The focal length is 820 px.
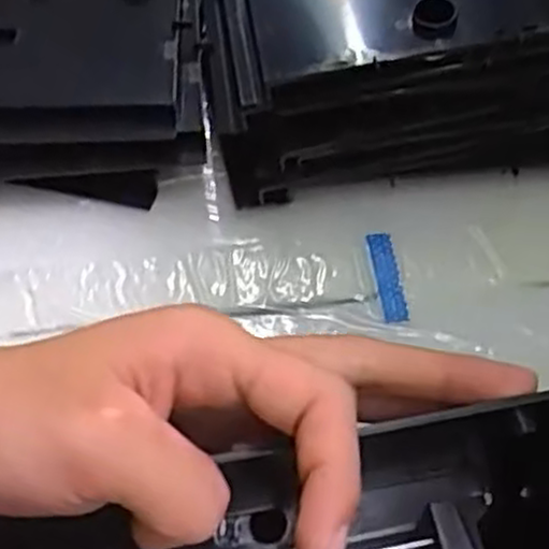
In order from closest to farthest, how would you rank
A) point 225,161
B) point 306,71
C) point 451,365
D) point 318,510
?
1. point 318,510
2. point 451,365
3. point 306,71
4. point 225,161

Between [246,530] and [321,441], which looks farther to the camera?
[246,530]

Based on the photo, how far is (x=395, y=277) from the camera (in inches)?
15.54

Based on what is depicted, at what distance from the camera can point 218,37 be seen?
1.351 feet

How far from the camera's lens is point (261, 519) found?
0.773ft

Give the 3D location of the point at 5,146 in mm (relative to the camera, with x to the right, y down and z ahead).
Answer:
(-126, -60, 390)

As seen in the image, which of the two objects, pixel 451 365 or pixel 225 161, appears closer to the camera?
pixel 451 365

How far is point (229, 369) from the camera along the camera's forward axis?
0.663 ft

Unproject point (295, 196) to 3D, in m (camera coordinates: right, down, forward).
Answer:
(0.011, -0.039, 0.403)

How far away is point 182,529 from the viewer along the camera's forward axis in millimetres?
191

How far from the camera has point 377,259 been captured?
0.395 metres

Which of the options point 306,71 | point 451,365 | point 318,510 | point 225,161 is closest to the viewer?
point 318,510

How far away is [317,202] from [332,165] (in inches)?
0.83

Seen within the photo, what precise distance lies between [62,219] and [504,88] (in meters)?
0.221

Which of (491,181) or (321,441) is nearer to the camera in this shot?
(321,441)

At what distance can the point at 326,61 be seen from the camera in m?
0.361

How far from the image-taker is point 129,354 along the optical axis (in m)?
0.203

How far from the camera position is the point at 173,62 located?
0.396m

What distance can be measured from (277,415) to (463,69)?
0.731 ft

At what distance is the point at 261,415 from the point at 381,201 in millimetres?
219

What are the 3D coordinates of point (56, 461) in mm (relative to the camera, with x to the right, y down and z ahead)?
(-48, 42, 182)

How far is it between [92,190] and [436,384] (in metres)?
0.240

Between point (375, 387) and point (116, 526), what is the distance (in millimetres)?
82
